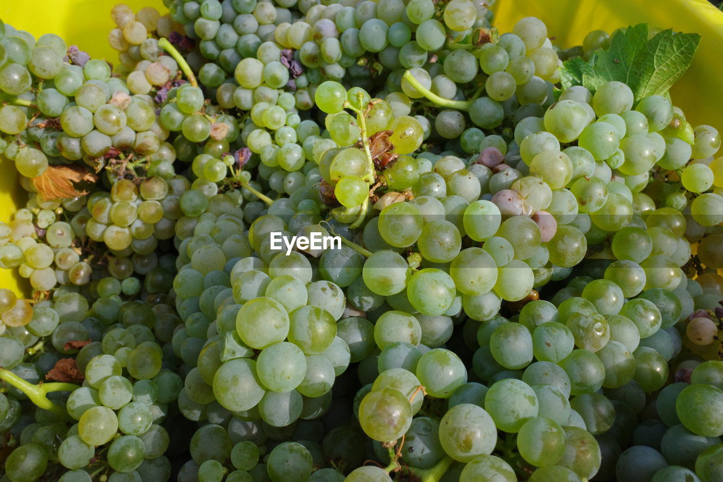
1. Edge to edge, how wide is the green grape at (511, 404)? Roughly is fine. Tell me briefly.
roughly 14 millimetres
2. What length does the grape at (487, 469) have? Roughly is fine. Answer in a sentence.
It's about 13 millimetres long.
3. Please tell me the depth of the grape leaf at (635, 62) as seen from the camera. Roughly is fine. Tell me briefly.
264 millimetres, roughly.
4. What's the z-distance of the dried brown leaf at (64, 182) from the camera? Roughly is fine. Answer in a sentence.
That's 297 millimetres.
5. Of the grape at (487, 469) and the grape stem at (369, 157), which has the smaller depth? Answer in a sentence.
The grape is closest.
